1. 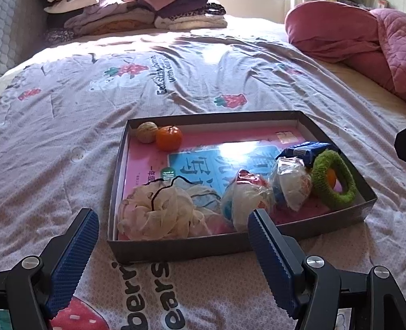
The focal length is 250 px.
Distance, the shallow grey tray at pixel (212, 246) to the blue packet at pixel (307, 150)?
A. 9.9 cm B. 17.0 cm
B.
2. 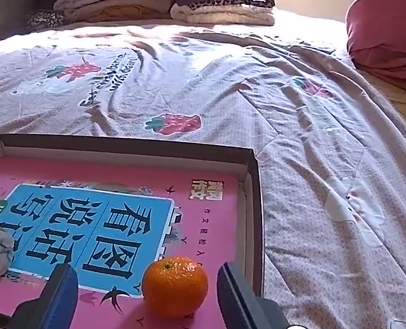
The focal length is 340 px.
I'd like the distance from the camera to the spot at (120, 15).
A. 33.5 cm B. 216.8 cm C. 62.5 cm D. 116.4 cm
D.
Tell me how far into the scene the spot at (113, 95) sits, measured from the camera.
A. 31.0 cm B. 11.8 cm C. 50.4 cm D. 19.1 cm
C.
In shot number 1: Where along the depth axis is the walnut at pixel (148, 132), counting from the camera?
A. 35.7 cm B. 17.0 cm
A.
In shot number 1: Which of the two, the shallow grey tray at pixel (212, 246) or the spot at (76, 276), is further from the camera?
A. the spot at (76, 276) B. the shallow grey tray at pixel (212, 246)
B.
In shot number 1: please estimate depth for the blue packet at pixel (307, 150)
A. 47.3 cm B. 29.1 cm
B.
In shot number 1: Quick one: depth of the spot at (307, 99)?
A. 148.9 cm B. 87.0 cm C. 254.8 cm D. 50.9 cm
D.
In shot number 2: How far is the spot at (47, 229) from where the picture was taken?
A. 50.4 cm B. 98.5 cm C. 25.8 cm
C.
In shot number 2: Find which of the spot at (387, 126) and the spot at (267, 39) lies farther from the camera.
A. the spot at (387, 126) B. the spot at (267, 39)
B.
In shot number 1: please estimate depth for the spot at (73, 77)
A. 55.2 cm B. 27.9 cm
A.
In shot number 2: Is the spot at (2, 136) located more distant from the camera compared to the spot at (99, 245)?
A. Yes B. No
A.
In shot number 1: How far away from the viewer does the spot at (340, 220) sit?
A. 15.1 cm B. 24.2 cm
B.
